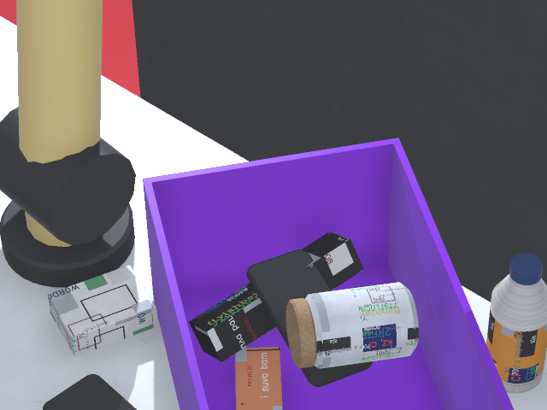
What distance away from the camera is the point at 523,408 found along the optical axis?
5.402 feet

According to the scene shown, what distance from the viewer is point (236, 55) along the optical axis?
8.051 ft

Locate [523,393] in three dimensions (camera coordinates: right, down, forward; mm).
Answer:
(247, 186, 1661)

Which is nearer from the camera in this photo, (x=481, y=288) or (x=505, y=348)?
(x=505, y=348)

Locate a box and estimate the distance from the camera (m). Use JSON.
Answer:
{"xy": [102, 310], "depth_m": 1.709}

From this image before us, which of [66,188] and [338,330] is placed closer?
[338,330]

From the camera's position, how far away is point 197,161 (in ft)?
6.290

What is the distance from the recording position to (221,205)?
1683 millimetres

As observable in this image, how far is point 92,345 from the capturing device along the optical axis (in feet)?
5.589

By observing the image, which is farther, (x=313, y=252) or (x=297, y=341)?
(x=313, y=252)

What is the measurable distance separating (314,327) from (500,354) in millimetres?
204

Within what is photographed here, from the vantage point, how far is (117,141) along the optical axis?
76.53 inches

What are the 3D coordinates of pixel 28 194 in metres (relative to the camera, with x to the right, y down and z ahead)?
(-0.249, -0.011, 1.708)

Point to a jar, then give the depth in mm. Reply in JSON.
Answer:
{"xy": [352, 325], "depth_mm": 1548}

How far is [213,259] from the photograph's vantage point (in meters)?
1.732

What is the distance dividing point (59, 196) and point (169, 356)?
194mm

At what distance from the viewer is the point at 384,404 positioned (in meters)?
1.649

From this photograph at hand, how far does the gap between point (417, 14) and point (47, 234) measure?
0.628 meters

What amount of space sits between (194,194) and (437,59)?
60.0cm
